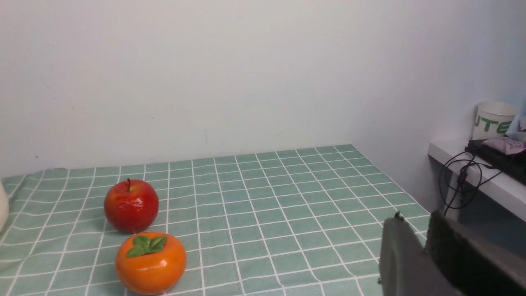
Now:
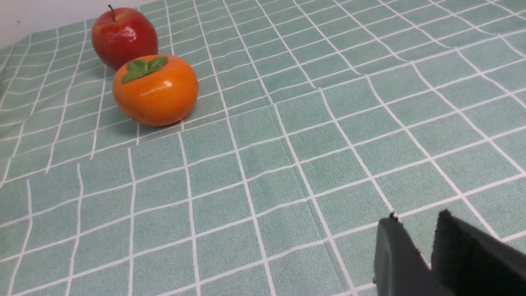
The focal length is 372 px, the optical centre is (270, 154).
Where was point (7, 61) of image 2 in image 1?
[16, 192]
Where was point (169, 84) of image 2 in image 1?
[164, 264]
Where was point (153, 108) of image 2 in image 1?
[146, 282]
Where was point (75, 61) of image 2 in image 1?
[79, 206]
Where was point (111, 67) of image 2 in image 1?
[113, 225]
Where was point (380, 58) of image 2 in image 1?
[332, 265]
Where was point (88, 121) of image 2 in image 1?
[82, 274]
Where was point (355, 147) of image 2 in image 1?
out of view
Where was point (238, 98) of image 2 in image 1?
[215, 278]
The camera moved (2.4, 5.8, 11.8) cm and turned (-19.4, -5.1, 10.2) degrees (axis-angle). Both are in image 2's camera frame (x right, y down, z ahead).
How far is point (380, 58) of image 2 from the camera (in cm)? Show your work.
Same point in image 1: (332, 265)
Lens distortion: small
Without the rotation = (332, 265) rotated by (19.4, 5.1, -10.2) degrees = (371, 122)
Disparity in y = 122 - 58 = 64 px
Pixels from centre = 122 - 154 = -32 px
Depth = (focal length · move down - pixels from centre · move ahead) / disparity = (372 · 5.8 - (-32) · 11.8) / 64 = (2157.6 - (-377.6)) / 64 = 2535.2 / 64 = 39.6 cm
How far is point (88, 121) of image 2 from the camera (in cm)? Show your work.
Same point in image 1: (82, 274)
Lens distortion: small
Without the rotation = (82, 274) rotated by (19.4, 5.1, -10.2) degrees = (143, 168)
Disparity in x = 143 - 88 = 55 px
Pixels from centre = 143 - 270 = -127 px
Depth = (focal length · move right - pixels from centre · move ahead) / disparity = (372 · 2.4 - (-127) · 11.8) / 55 = (892.8 - (-1498.6)) / 55 = 2391.4 / 55 = 43.5 cm
